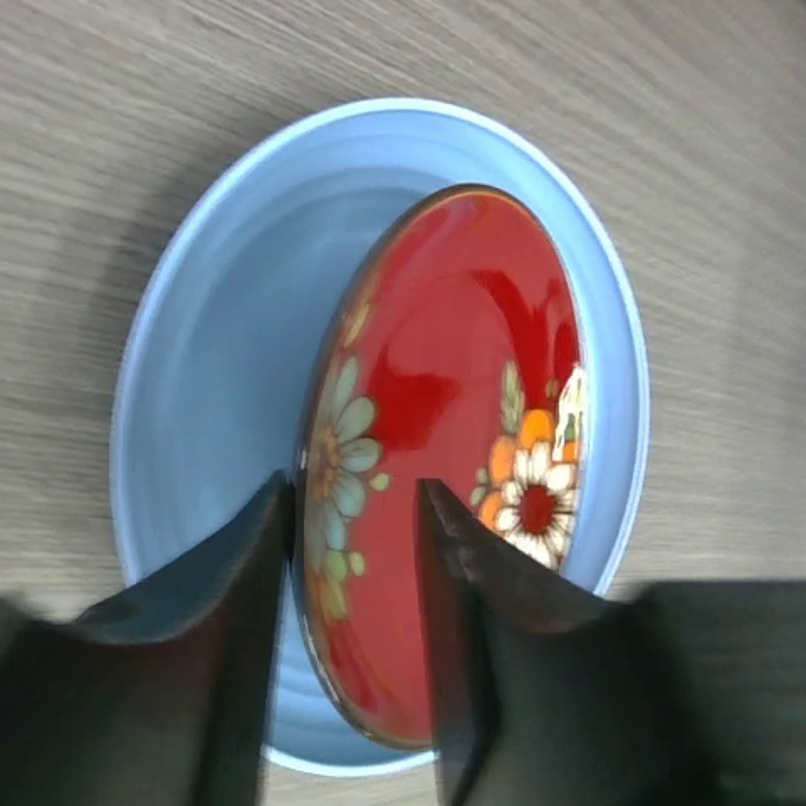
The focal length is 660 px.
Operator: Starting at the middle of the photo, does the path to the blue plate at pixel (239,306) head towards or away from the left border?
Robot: towards
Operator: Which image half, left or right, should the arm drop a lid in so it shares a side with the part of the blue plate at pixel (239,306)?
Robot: left
